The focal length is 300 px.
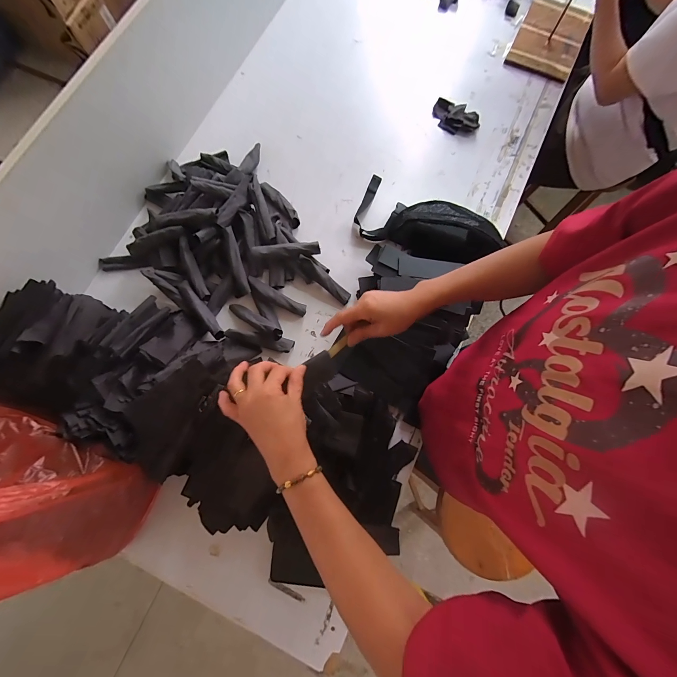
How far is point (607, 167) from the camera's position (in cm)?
87.2

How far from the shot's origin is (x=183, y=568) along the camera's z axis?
0.585 meters

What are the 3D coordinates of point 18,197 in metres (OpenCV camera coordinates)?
(-0.734, -0.323, 0.681)

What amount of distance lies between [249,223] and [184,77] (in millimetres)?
1577

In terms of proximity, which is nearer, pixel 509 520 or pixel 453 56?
pixel 509 520

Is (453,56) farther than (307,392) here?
Yes

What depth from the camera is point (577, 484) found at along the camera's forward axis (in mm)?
216

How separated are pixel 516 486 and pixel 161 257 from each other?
77.9 cm

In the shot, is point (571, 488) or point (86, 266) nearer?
point (571, 488)

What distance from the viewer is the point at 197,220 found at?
65.9 centimetres

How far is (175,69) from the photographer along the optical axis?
155.6 cm

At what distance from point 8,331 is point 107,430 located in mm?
240

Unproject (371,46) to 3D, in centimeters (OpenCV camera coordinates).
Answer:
(10.2, -91.2, 92.7)

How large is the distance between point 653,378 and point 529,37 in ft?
4.018

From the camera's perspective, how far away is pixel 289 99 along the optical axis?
102.0 centimetres

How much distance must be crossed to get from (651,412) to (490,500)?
0.163 m

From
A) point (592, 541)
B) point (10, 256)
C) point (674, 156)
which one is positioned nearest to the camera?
point (592, 541)

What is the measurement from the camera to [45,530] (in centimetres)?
46.9

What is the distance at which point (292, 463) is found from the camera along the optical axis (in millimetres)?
347

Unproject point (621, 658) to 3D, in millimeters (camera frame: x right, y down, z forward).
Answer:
(157, 177, 164)

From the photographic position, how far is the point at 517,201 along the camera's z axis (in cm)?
78.8

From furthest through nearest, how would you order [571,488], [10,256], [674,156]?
[674,156] > [10,256] > [571,488]

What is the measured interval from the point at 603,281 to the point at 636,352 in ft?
0.278
